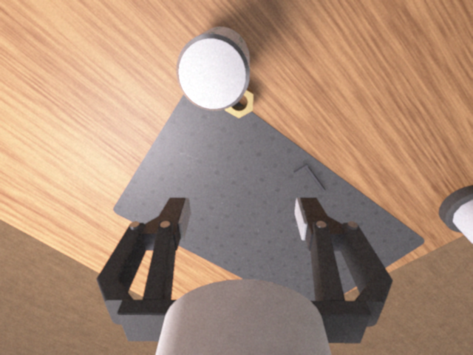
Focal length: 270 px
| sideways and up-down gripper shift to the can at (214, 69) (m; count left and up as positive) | 0.03, 0.05 |
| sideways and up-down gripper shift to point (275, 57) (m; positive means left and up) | -0.04, 0.05 |
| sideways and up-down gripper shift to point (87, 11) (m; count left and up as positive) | 0.20, 0.10 |
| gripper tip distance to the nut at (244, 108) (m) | 0.25 |
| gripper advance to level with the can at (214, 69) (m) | 0.15 |
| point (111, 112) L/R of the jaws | left |
